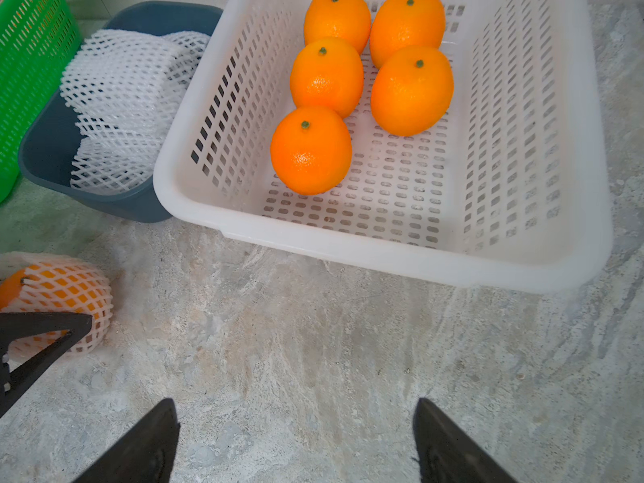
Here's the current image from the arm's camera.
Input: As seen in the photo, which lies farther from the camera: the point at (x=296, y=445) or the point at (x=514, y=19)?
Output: the point at (x=514, y=19)
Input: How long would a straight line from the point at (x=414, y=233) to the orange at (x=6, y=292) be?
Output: roughly 359 mm
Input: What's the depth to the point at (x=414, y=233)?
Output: roughly 270 mm
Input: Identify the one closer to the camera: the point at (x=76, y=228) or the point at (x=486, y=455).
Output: the point at (x=486, y=455)
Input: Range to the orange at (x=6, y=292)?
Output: roughly 194 mm
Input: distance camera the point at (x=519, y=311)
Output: roughly 248 mm
